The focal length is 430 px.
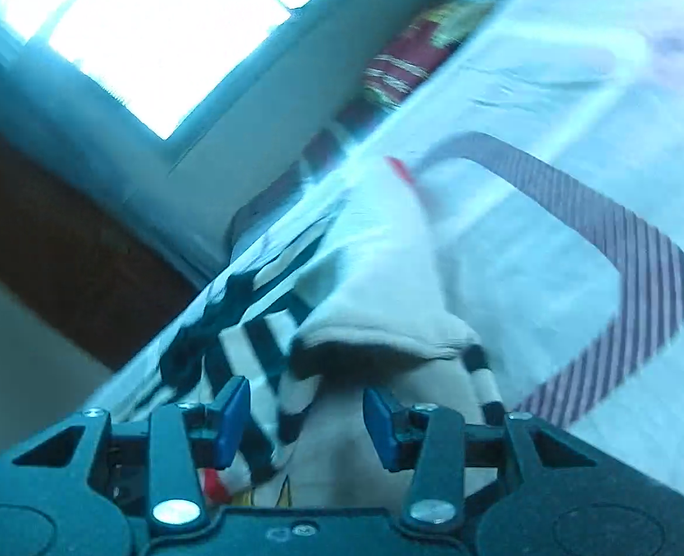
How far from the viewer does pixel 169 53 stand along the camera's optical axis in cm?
168.9

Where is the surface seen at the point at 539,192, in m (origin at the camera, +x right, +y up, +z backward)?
(0.117, 0.050, -0.234)

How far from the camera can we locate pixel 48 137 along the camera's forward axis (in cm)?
153.9

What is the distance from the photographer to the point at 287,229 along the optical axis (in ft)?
1.593

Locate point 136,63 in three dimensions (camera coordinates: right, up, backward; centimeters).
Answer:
(-93.8, 100.5, -167.8)

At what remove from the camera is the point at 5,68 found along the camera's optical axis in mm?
1381

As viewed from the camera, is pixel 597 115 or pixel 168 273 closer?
pixel 597 115

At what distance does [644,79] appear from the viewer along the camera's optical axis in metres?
0.211

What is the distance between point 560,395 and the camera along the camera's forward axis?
0.524 feet

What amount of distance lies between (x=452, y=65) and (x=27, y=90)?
192.8 centimetres

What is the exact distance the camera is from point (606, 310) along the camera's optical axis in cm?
16.5

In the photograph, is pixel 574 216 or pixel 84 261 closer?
pixel 574 216

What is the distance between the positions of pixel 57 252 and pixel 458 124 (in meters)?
2.152

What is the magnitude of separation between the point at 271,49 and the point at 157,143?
65.9 centimetres

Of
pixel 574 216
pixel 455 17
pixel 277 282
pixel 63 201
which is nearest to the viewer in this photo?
pixel 574 216

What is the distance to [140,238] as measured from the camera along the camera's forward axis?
1841mm

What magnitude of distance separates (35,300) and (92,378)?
55.5 centimetres

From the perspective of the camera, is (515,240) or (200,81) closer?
(515,240)

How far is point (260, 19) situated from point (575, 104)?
1.860 metres

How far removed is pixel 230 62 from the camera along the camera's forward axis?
176.5 centimetres

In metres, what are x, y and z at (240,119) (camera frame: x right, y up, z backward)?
(-0.438, 0.700, -1.794)

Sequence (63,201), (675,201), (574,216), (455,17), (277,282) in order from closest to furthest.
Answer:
(675,201)
(574,216)
(277,282)
(455,17)
(63,201)

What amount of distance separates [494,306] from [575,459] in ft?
0.477
